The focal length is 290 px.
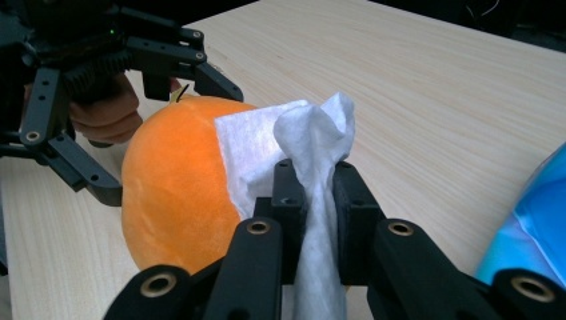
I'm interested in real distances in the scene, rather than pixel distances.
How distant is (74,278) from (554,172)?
0.318 metres

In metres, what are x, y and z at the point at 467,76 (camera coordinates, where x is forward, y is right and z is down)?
(0.340, 0.219, -0.098)

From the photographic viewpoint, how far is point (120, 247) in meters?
0.219

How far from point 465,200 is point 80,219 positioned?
12.21 inches

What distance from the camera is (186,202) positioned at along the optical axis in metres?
0.103

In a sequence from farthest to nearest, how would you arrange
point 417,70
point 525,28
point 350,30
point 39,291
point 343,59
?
point 525,28 > point 350,30 > point 343,59 > point 417,70 > point 39,291

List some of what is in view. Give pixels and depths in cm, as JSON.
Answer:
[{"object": "white wipe", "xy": [303, 150], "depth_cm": 9.0}]

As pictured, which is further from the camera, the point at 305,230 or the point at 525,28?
the point at 525,28

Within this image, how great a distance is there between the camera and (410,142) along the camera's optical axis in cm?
27.2

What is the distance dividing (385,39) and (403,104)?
16.3 centimetres

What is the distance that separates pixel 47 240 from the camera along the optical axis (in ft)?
0.748

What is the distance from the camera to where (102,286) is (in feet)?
0.652

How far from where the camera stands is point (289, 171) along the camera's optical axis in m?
0.092

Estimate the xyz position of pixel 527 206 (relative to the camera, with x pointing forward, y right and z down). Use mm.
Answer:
(154, 132, 25)

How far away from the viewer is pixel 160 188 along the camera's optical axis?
4.16 inches

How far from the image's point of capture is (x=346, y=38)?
437 millimetres

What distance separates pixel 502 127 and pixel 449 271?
291 mm
